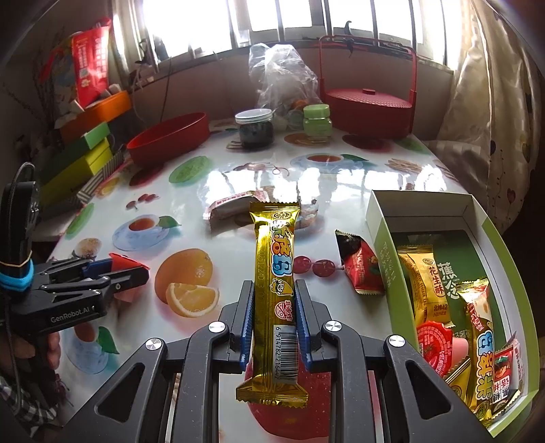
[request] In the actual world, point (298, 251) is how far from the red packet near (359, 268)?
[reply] 6.2 cm.
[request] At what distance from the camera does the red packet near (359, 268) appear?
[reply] 14.5 cm.
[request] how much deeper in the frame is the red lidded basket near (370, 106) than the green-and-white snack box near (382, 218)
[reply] 16.4 cm.
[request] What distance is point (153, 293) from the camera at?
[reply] 17.5 cm.
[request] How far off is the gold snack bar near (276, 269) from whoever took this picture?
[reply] 11.3 cm.
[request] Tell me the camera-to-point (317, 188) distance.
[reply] 25.4 cm.
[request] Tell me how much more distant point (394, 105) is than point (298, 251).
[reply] 12.5 cm.
